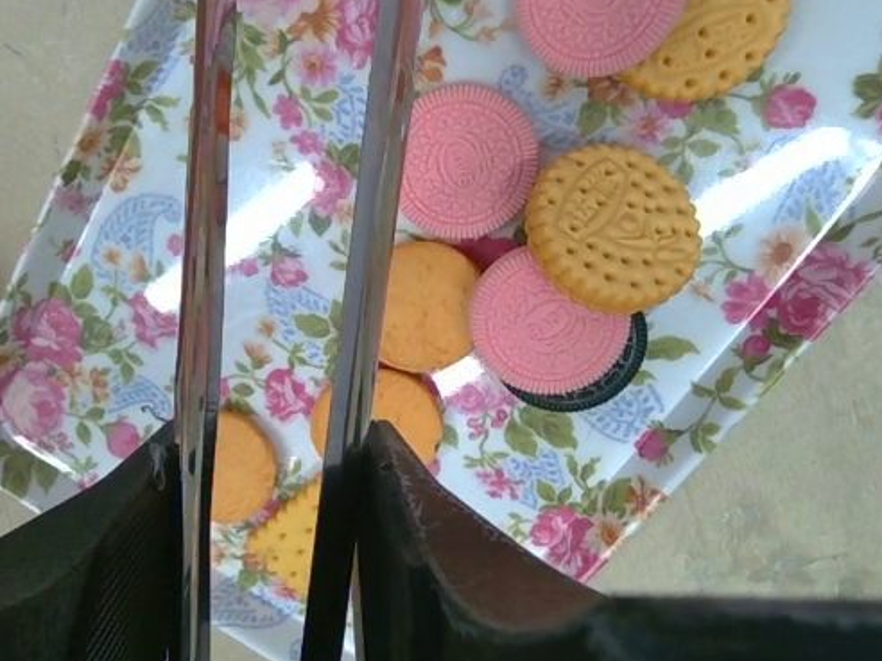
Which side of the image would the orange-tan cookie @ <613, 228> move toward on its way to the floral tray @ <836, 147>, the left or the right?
right

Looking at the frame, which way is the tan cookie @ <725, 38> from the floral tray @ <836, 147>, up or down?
up

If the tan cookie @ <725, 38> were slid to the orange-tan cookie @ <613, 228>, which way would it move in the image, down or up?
down

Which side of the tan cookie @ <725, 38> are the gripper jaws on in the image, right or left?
left

